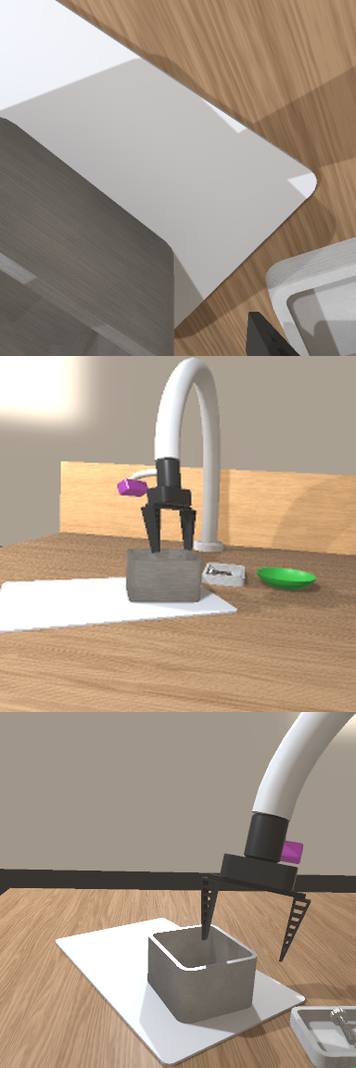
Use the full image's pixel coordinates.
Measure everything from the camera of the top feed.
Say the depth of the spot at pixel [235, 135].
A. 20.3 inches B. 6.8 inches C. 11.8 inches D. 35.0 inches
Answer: B
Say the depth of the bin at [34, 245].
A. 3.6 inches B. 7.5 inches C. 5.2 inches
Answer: C
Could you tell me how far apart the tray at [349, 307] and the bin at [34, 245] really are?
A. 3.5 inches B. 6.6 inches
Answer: B
